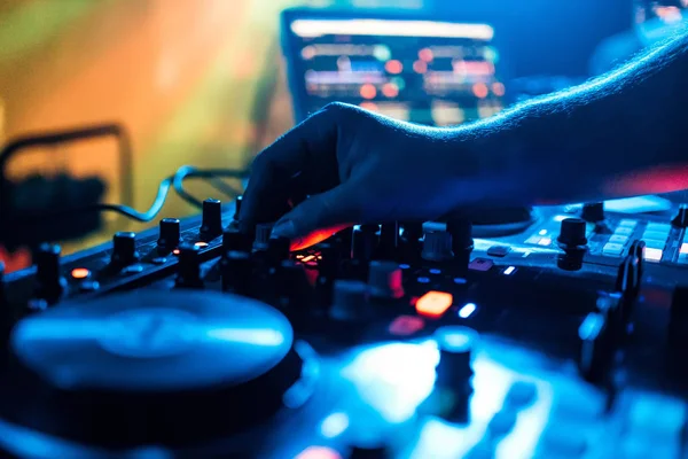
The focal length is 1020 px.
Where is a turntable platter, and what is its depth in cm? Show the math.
Location: (154, 341)
Endpoints: (14, 348), (291, 336)
Span in pixels = √((291 − 14)² + (348 − 336)²) = 277 px
Physical span ≈ 14.5 cm
Distance from the camera = focal length × physical span ÷ span in pixels = 1020 × 14.5 ÷ 277 = 53.4 cm
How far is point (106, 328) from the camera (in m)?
0.539
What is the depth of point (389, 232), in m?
0.724
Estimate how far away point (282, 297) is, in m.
0.627
